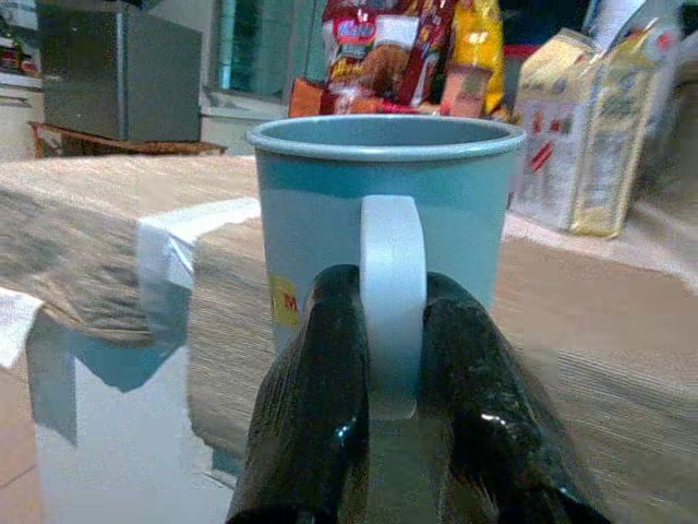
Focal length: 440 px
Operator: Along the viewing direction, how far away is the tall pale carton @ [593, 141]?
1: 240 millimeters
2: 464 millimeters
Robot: 2
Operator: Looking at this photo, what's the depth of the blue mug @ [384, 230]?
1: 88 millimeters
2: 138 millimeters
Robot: 1
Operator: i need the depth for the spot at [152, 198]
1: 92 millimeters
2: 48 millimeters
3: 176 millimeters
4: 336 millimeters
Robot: 4
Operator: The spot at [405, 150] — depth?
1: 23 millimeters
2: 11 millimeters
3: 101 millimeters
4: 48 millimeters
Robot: 3
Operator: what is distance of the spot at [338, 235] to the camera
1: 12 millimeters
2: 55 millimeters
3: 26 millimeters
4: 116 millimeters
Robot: 4
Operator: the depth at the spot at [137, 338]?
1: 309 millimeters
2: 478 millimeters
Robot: 1
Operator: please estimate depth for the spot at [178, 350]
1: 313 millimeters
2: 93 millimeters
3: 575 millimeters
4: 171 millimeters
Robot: 1
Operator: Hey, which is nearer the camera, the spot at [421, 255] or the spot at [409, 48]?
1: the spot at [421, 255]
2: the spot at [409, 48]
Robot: 1
